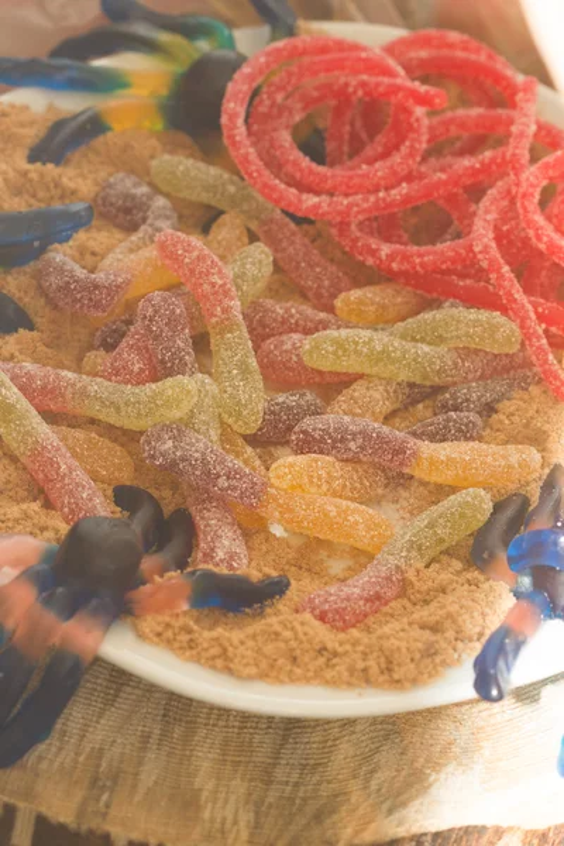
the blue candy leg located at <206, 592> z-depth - 34.5 centimetres
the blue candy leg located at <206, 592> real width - 0.9 centimetres
